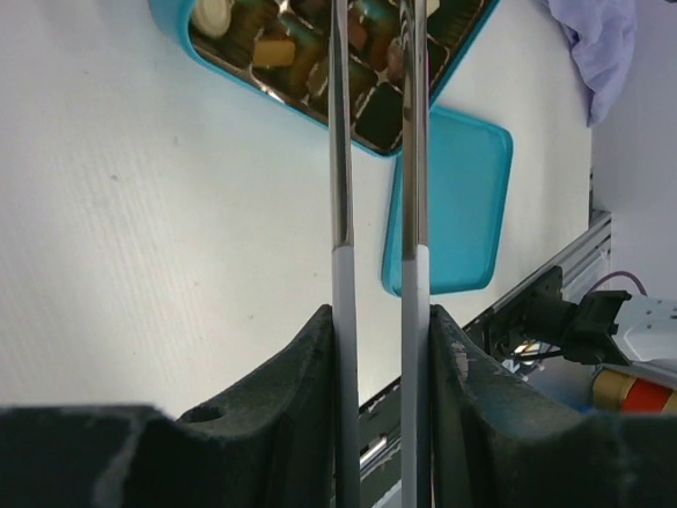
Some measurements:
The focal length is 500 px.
How much distance separates the camera from point x=360, y=286?
=> Approximately 455 mm.
Which is nearer to us in this shot, point x=259, y=446 or point x=125, y=260?
=> Closer: point x=259, y=446
distance from camera to point x=470, y=184?
=> Its depth is about 530 mm.
